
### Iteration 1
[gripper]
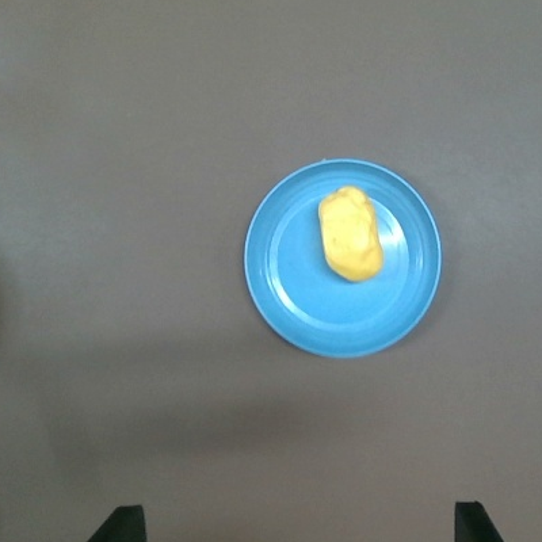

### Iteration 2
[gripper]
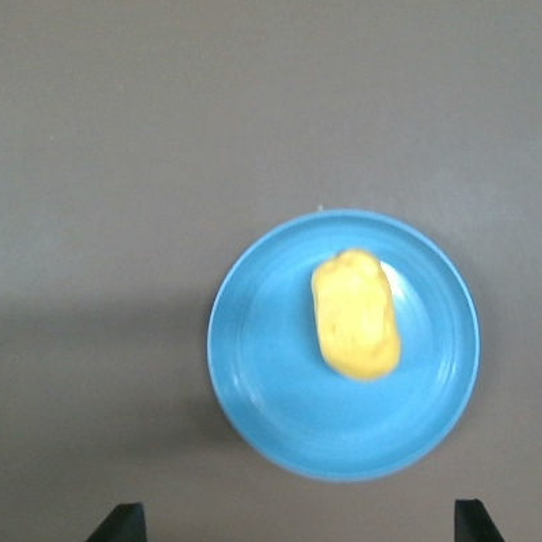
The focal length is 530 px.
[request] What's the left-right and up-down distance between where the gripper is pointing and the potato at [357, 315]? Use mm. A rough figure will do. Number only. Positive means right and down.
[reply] (28, -40)
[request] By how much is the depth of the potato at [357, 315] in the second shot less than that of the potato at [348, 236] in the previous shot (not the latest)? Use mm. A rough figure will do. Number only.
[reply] 146
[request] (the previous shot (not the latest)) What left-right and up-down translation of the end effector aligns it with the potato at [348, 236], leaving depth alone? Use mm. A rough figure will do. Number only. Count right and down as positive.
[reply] (27, -100)
